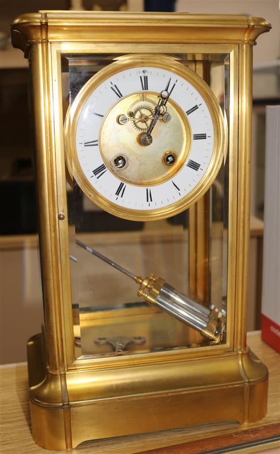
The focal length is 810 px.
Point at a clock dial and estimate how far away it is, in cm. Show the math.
Position in the image: (146, 138)
Opposite edges: (134, 219), (157, 58)
Span in the image = sqrt((157 - 134)**2 + (219 - 58)**2) = 163 px
Physical span ~ 13.9 cm
Depth = focal length * physical span / span in the image = 810 * 13.9 / 163 = 69.1 cm
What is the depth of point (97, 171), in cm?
68.5
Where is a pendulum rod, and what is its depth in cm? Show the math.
Position in the image: (172, 301)
Opposite edges: (76, 241), (222, 333)
Span in the image = sqrt((222 - 76)**2 + (333 - 241)**2) = 173 px
Physical span ~ 16.0 cm
Depth = focal length * physical span / span in the image = 810 * 16.0 / 173 = 74.9 cm
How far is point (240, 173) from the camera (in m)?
0.705
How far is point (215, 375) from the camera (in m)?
0.716
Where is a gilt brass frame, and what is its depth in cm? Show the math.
Position in the image: (149, 374)
Opposite edges: (134, 14), (137, 432)
Span in the image = sqrt((137 - 134)**2 + (432 - 14)**2) = 418 px
Physical span ~ 35.8 cm
Depth = focal length * physical span / span in the image = 810 * 35.8 / 418 = 69.4 cm
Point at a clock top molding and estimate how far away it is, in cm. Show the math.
Position in the image: (133, 28)
Opposite edges: (11, 26), (270, 28)
Span in the image = sqrt((270 - 11)**2 + (28 - 26)**2) = 259 px
Physical span ~ 21.2 cm
Depth = focal length * physical span / span in the image = 810 * 21.2 / 259 = 66.3 cm
